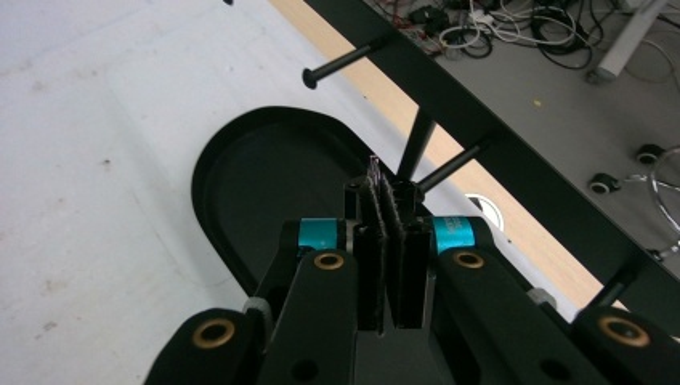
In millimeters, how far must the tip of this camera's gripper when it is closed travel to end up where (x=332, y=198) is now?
211

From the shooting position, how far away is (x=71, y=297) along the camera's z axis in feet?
0.914

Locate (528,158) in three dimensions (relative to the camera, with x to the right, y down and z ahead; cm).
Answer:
(7.2, -1.3, 13.1)

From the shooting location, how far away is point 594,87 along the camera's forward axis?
4.504 ft

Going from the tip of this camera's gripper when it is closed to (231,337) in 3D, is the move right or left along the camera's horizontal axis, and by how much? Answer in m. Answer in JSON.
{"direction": "left", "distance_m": 0.026}

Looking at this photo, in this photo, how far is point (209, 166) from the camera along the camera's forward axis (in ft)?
1.034

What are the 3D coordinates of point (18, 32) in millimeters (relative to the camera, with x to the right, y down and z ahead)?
(-351, -176, 381)

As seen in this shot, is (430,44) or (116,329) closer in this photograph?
(116,329)

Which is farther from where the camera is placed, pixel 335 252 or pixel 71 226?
pixel 71 226

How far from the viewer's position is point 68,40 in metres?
0.380

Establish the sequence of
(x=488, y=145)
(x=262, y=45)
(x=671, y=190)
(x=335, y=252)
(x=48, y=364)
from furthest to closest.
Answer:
(x=671, y=190) → (x=262, y=45) → (x=48, y=364) → (x=488, y=145) → (x=335, y=252)

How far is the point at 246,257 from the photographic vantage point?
0.962 ft

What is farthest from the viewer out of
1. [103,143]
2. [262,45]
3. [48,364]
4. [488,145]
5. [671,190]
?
[671,190]

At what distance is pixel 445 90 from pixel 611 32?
1.888 m

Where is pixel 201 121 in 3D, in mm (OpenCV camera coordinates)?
(-136, -72, 344)

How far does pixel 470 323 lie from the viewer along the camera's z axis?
5.8 centimetres

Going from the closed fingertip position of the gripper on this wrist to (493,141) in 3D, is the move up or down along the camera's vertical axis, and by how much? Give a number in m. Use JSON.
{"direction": "up", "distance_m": 0.029}

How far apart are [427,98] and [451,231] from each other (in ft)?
0.294

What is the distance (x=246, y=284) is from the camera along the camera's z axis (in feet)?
0.908

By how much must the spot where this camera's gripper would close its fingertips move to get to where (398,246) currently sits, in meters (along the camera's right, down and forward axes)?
(0.005, 0.004, -0.031)

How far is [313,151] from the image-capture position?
33.9 centimetres

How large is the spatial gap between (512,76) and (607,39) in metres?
0.512

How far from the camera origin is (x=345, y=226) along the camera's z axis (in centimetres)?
8.9

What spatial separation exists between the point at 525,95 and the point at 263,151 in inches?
52.27

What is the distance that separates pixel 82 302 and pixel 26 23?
0.330m

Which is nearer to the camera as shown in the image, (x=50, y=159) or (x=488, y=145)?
(x=488, y=145)

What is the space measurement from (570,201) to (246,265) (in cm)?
23.7
